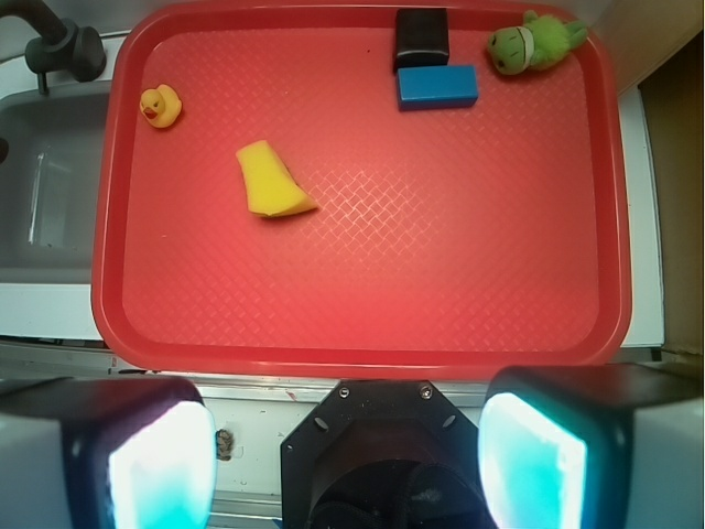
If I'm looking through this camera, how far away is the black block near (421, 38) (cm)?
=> 27.5 cm, roughly.
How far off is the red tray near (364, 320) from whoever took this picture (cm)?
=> Its depth is about 27.9 cm.
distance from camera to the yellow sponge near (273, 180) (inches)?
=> The camera is 10.3 in from the yellow sponge near (273, 180).
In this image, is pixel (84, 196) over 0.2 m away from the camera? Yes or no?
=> yes
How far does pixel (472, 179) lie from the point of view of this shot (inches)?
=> Roughly 11.2 in from the viewpoint.
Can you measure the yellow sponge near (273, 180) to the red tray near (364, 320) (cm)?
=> They're about 12.4 cm apart.
